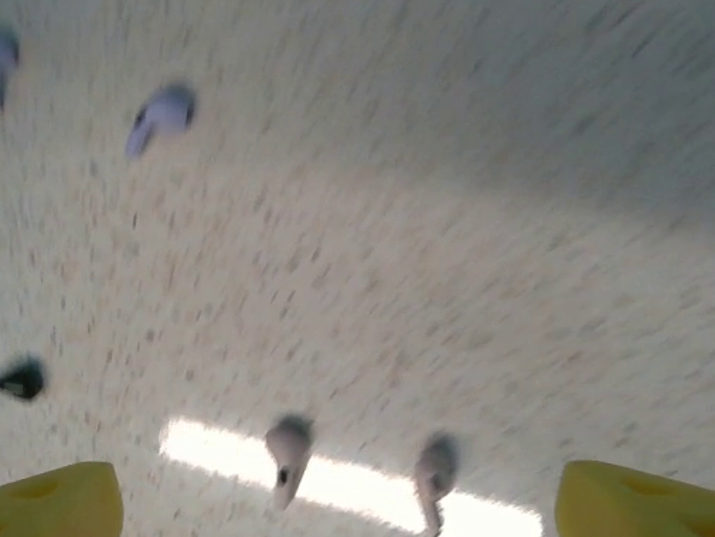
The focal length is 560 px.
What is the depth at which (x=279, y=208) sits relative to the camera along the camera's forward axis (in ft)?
0.688

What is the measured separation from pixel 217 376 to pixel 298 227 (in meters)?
0.069

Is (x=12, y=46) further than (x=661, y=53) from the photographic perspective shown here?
Yes

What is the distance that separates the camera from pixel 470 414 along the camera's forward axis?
0.197 meters

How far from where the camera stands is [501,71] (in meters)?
0.188

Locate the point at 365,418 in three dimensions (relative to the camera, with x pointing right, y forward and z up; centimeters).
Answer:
(0.3, 20.7, -5.6)

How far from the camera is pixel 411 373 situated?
20.1cm

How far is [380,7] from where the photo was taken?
0.196 m

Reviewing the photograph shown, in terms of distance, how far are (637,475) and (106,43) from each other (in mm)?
236

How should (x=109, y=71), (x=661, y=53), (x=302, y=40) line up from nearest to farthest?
(x=661, y=53) → (x=302, y=40) → (x=109, y=71)

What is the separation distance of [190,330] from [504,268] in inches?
4.91

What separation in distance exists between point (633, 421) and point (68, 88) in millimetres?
252

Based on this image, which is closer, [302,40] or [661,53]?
[661,53]

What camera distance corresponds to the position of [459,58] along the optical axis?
7.51 inches

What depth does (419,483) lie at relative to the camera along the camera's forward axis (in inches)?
7.97

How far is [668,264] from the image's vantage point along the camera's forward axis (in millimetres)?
179

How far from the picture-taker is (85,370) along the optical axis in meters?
0.236

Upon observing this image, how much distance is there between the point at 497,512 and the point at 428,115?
14.2 centimetres

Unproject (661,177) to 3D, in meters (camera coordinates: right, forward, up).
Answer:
(0.095, 0.178, 0.028)

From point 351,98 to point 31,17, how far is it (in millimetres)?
148

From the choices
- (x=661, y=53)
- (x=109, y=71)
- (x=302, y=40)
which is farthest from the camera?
(x=109, y=71)

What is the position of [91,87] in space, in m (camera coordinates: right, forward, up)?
(-0.111, 0.226, 0.076)

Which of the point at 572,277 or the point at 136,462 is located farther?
the point at 136,462
